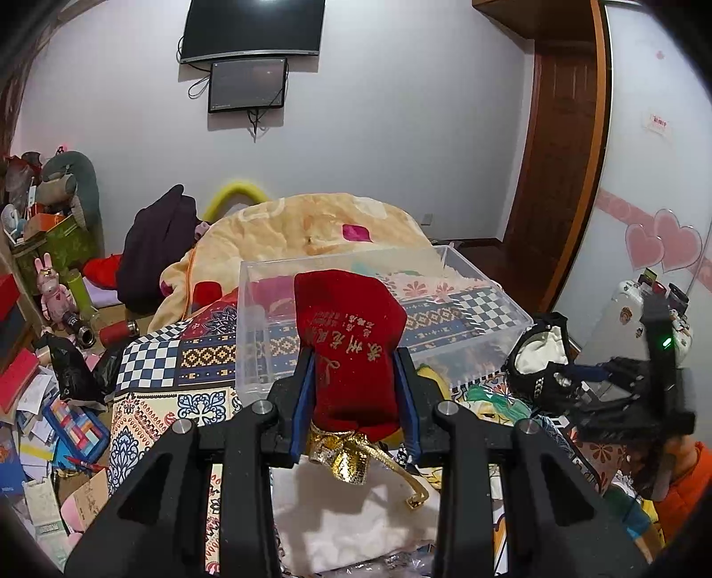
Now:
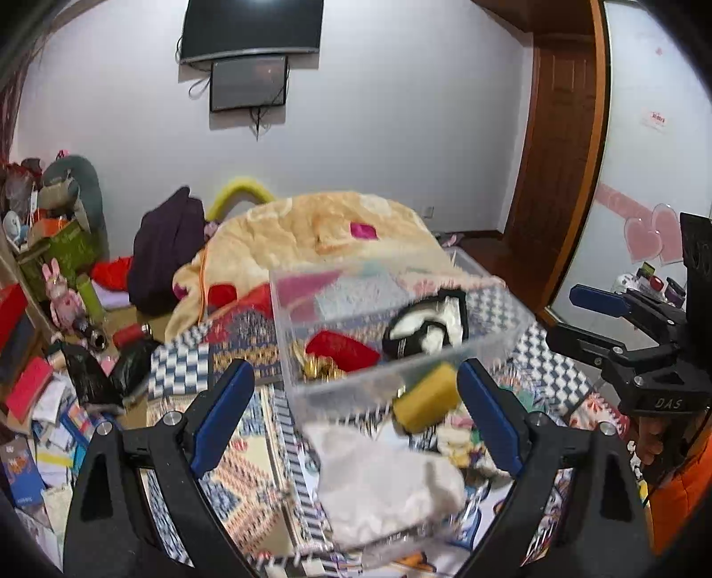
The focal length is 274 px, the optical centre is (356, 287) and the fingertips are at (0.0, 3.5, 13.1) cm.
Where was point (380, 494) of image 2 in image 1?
[337, 519]
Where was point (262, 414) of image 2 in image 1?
[224, 413]
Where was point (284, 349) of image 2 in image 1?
[242, 348]
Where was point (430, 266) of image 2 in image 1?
[422, 269]
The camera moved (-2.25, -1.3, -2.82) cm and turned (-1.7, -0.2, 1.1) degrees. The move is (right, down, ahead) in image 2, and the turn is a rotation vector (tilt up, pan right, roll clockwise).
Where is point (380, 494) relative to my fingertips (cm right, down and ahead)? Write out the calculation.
Same point in image 1: (337, 519)
Lens distortion: too large to triangulate
Depth by eye: about 14.1 cm
Right of the camera: about 1.5 cm
Down from the camera: about 13.6 cm
Offset = (right, down, depth) - fingertips = (1.5, 13.6, 14.1) - (0.0, 3.5, 13.1) = (1.5, 10.1, 1.0) cm
Between the fingers? no
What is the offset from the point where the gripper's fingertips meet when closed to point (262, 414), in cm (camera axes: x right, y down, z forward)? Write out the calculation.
Same point in image 1: (224, 413)
Lens distortion: too large to triangulate
Depth by eye: about 23.5 cm
Right of the camera: about -9.2 cm
Down from the camera: about 12.4 cm
Offset = (right, down, depth) - fingertips = (-9.2, 12.4, 23.5) - (0.0, 3.5, 13.1) = (-9.2, 8.9, 10.4) cm
Between the fingers? no
